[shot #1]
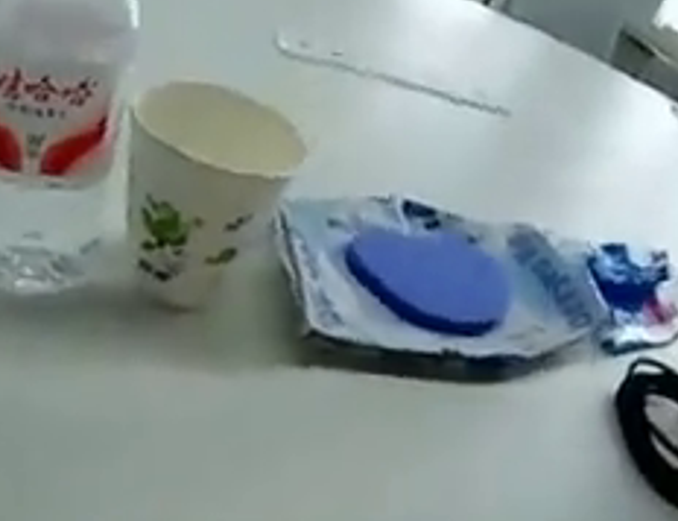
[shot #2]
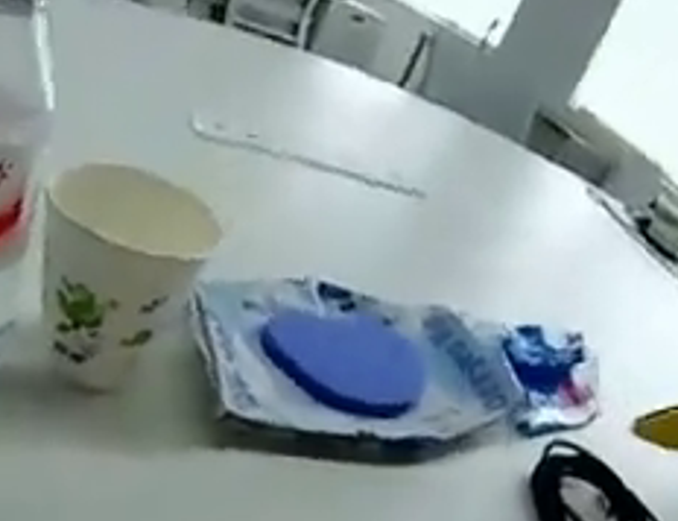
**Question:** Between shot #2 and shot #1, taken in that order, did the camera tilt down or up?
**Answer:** down

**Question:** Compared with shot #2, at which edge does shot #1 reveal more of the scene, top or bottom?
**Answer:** bottom

